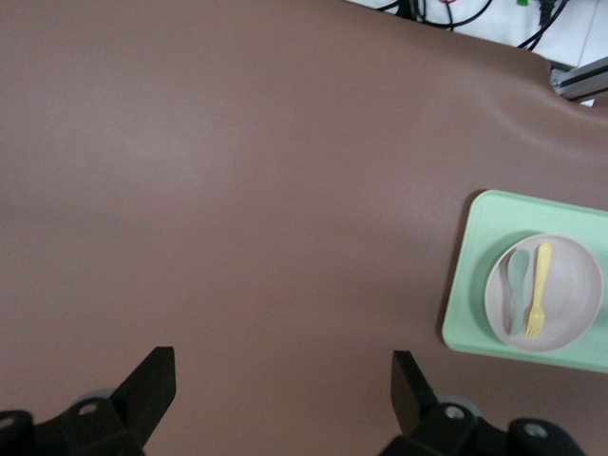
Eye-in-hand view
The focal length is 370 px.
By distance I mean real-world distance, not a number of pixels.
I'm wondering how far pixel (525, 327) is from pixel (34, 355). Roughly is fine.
0.78 m
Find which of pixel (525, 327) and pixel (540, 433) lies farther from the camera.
pixel (525, 327)
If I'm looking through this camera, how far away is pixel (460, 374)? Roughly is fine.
0.62 m
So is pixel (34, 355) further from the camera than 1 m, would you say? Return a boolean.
false
